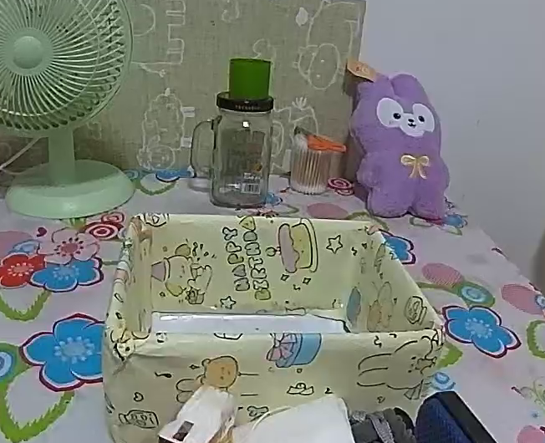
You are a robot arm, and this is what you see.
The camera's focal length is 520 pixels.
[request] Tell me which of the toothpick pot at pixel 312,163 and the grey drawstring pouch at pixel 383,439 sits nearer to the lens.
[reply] the grey drawstring pouch
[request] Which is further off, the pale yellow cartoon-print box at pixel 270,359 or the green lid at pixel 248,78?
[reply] the green lid
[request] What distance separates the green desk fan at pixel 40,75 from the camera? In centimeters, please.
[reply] 47.5 cm
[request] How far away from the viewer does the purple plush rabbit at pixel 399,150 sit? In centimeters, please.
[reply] 67.9 cm
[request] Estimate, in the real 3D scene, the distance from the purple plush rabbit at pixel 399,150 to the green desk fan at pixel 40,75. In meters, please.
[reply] 0.459 m
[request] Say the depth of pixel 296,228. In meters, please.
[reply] 0.403 m
